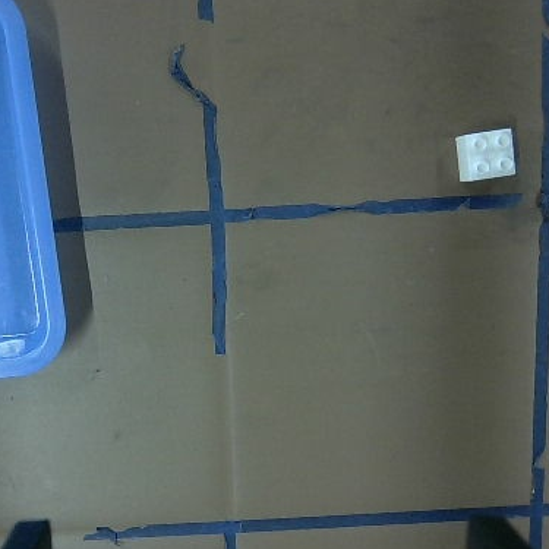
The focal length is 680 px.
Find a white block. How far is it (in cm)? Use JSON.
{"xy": [486, 151], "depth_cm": 46.2}
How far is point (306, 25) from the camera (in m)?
0.467
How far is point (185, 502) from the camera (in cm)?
52.0
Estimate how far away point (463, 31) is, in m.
0.469
